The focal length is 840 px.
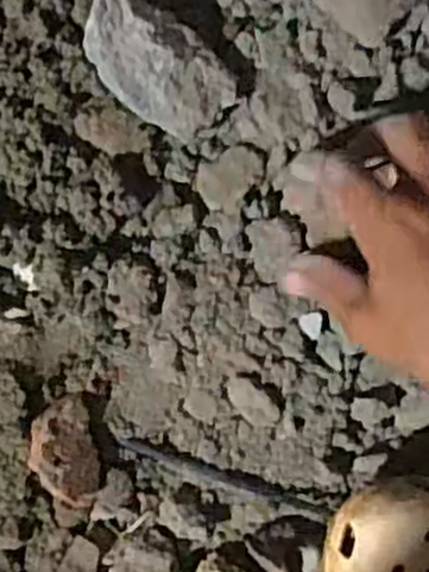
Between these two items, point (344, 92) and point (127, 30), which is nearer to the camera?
point (127, 30)

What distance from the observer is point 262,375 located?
46.2 cm

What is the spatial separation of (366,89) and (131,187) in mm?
144

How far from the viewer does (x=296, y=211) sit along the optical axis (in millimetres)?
471

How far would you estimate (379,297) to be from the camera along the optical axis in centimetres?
37.5

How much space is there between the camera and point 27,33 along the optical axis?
0.432 meters

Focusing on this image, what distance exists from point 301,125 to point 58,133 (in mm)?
132

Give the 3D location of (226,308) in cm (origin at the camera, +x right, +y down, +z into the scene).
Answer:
(0.6, 1.3, 46.1)

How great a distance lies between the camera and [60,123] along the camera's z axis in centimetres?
43.6

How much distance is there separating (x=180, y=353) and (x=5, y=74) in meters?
0.173

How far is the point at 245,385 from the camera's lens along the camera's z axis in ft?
1.514

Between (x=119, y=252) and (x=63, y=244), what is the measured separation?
0.030m

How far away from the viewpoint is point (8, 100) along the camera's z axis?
1.414 ft

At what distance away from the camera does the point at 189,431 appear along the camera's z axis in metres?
0.459

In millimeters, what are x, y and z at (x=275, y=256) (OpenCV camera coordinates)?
(33, -16, 464)

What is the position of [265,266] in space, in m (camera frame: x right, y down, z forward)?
(0.028, -0.010, 0.466)

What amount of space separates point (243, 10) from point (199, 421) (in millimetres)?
226

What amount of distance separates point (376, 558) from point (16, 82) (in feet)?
0.995

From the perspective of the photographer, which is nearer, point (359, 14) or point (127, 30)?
point (127, 30)

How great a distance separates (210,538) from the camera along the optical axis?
0.456 m
